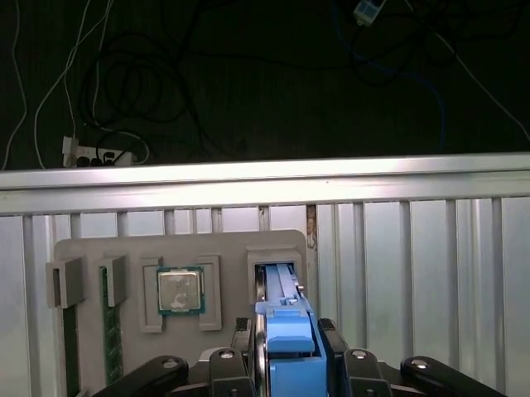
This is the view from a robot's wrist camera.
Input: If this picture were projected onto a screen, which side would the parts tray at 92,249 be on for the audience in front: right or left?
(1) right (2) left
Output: 2
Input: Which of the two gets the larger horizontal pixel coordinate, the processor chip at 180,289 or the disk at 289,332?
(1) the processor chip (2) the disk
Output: 2
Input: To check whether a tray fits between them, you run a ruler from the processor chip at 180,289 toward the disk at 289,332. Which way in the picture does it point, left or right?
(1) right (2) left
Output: 1
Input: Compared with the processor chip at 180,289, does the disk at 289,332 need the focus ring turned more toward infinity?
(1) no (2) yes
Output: 1
